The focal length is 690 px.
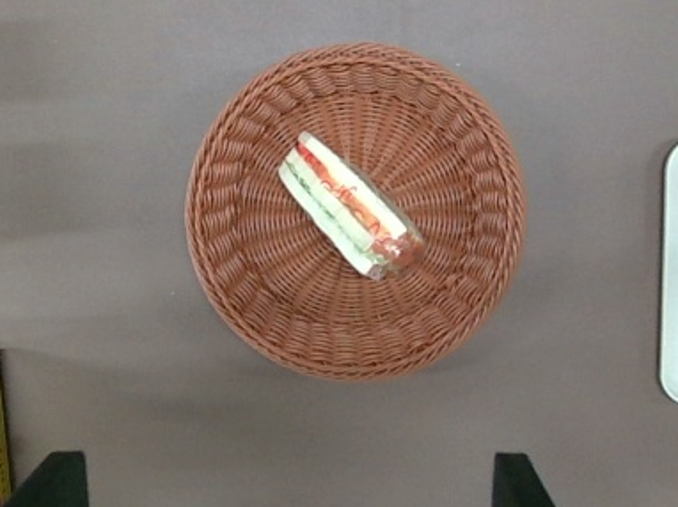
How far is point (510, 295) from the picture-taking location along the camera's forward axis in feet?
2.09

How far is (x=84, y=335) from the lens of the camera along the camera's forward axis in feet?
2.11

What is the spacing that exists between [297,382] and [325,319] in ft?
0.24

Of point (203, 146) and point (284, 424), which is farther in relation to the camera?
point (284, 424)

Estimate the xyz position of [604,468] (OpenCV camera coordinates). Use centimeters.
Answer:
(25.8, 21.0, 66.7)

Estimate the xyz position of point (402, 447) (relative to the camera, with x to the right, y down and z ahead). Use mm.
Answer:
(60, 186, 660)

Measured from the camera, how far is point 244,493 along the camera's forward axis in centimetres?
66.7

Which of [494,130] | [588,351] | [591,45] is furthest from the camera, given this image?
[588,351]

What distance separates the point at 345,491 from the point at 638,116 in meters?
0.44

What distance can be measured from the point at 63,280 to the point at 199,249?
15.7 cm

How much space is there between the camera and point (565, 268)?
63.4cm

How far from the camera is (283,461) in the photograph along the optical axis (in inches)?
26.02

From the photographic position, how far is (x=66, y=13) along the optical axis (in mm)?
590

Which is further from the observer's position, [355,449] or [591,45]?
[355,449]

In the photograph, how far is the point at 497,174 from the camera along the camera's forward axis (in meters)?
0.56

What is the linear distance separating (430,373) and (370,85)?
27.0 cm

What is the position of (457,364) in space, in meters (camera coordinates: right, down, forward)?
(0.111, 0.104, 0.647)

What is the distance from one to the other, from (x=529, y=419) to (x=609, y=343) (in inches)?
4.11

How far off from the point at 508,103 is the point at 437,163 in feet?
0.28

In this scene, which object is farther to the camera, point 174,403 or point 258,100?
point 174,403

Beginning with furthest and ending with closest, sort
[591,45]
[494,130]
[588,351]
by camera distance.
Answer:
[588,351], [591,45], [494,130]

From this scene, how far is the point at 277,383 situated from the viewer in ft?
2.13

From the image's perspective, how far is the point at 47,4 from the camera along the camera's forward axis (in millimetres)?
588
